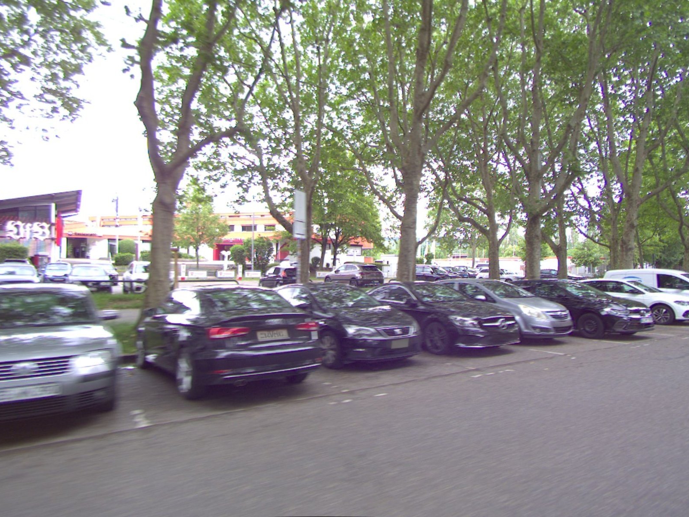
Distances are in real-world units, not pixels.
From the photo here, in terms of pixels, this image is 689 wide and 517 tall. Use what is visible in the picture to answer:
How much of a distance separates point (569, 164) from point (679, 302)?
17.6 feet

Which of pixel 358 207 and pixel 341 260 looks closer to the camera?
pixel 358 207

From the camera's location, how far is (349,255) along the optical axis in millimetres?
59634

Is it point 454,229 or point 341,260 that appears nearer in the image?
point 341,260

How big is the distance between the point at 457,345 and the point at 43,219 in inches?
1401

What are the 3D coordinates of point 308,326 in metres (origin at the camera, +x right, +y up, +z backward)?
(-0.49, -0.87, -5.65)

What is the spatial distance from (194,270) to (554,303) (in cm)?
3140

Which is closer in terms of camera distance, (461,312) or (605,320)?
(461,312)

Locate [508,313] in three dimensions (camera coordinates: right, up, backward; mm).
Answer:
(3111, -1001, -8226)

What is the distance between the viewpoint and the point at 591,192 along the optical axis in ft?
134

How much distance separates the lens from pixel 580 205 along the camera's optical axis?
120ft

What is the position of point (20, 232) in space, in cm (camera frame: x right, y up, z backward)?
(-2486, 196, -3135)

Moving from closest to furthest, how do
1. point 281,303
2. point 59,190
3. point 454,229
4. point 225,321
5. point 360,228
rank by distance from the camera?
1. point 225,321
2. point 281,303
3. point 59,190
4. point 360,228
5. point 454,229

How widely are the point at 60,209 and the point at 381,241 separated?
33088 millimetres

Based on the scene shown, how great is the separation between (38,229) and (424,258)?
4211 centimetres

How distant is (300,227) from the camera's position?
1136 cm

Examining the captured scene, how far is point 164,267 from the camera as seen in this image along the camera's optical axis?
9.31 meters

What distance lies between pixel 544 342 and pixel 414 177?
6002 millimetres

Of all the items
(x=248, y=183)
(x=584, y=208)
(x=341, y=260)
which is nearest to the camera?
(x=248, y=183)

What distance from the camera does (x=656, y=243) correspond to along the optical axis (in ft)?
260

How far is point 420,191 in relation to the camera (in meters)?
32.0

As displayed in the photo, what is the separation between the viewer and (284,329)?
16.9 feet

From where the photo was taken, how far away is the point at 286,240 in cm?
4209
